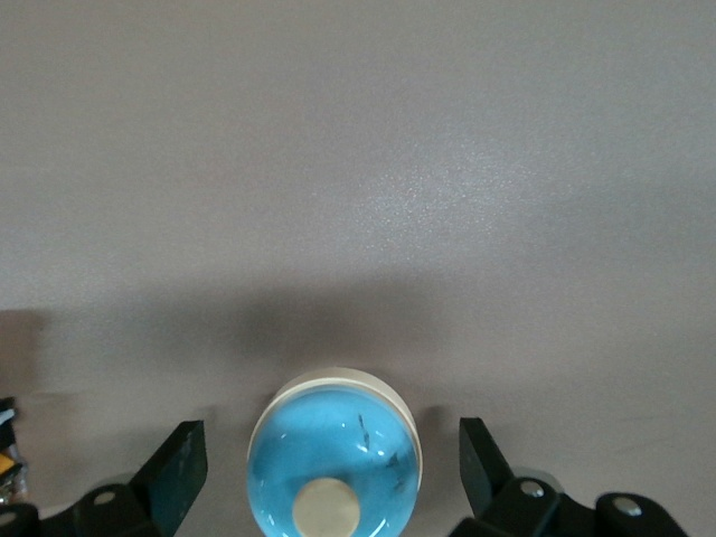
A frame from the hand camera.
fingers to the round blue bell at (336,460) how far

33 mm

